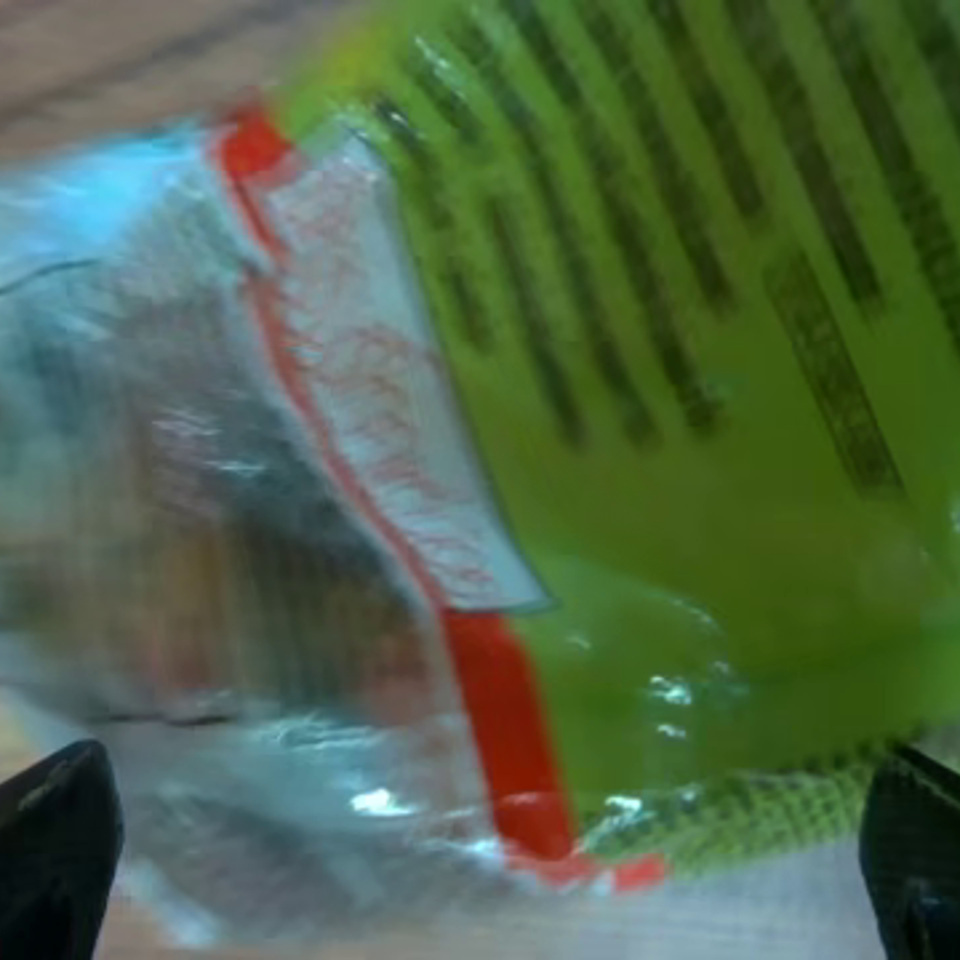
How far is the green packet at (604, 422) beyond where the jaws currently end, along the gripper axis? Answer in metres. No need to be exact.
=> 0.03 m
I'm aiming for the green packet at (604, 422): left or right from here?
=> right
